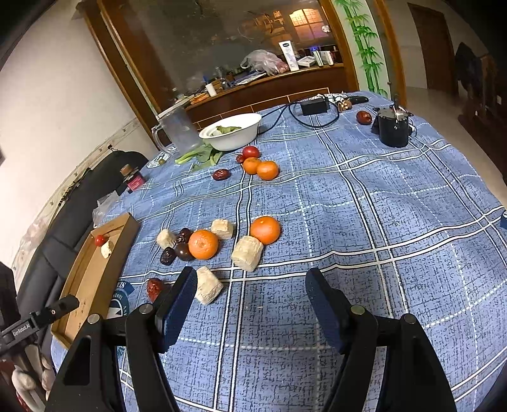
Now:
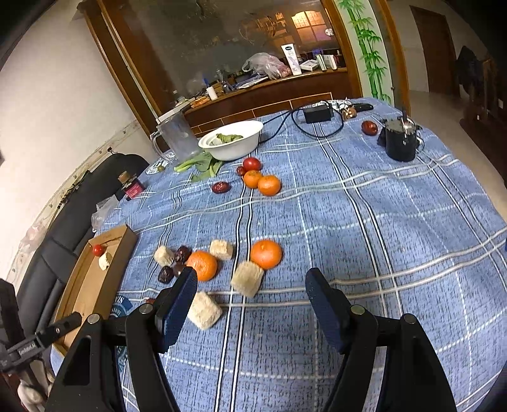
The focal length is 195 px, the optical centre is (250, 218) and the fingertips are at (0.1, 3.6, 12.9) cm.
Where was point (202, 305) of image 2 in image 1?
[204, 278]
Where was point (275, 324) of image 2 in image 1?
[275, 296]
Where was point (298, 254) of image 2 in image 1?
[296, 230]
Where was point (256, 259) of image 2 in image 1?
[255, 234]
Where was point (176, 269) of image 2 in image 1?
[178, 250]
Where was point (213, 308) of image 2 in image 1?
[214, 281]
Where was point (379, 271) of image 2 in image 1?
[375, 244]
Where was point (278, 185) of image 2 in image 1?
[276, 170]
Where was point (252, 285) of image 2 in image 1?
[252, 258]
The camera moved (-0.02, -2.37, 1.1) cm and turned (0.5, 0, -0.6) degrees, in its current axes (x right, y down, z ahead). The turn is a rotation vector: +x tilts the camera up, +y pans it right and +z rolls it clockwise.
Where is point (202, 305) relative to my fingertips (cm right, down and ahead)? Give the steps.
Same point in image 1: (204, 278)
Lens distortion: too large to triangulate
Depth ≈ 17.2 cm
Right of the camera ≈ -4.7 cm
Down from the camera ≈ 8.4 cm
Offset = (right, down, depth) - fingertips = (-4.7, 8.4, 17.2) - (0.1, 3.6, 12.9) = (-4.8, 4.8, 4.3) cm
If I closed now, would that point be between the fingertips? no
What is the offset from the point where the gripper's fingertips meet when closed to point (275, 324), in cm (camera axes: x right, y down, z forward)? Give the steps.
Same point in image 1: (275, 296)
Lens distortion: too large to triangulate
Depth ≈ 16.2 cm
Right of the camera ≈ 2.3 cm
Down from the camera ≈ 9.9 cm
Offset = (right, down, depth) - fingertips = (2.3, 9.9, 16.2) - (0.1, 3.6, 12.9) = (2.2, 6.3, 3.3) cm
If I closed now, would that point be between the fingertips? no
